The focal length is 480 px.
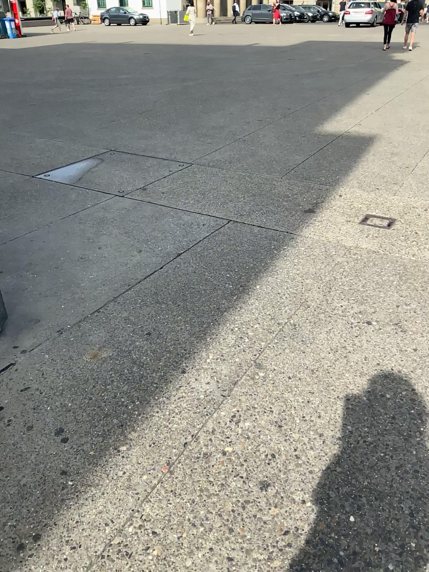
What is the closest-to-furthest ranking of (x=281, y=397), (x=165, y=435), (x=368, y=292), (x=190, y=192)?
1. (x=165, y=435)
2. (x=281, y=397)
3. (x=368, y=292)
4. (x=190, y=192)

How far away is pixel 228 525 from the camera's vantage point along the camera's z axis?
62.1 inches

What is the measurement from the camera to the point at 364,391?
2.11m

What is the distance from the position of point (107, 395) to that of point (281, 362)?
828 millimetres

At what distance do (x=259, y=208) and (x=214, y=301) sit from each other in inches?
62.8

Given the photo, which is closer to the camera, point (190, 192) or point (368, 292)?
point (368, 292)

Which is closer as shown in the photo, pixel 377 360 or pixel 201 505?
pixel 201 505

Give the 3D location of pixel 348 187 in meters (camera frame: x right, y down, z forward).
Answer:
(1.29, -0.88, 4.54)

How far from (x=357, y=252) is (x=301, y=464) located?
6.32 ft

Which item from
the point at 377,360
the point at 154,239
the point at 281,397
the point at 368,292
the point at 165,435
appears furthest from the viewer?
the point at 154,239

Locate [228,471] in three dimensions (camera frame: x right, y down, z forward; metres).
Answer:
(0.05, 0.71, 1.76)

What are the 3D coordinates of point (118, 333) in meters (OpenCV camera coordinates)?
(-0.50, 0.28, 2.52)

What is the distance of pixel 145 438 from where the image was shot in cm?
190

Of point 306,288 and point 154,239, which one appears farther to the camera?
point 154,239

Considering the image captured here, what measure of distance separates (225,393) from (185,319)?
24.2 inches

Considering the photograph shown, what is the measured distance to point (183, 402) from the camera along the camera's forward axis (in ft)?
6.80

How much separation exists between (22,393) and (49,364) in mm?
210

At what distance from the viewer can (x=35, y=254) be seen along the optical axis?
336 centimetres

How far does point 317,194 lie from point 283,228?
86cm

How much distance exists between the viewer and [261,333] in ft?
8.22

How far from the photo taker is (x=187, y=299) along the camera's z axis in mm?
2807

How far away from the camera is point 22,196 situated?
4.39 m

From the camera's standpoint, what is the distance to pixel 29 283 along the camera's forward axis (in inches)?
118
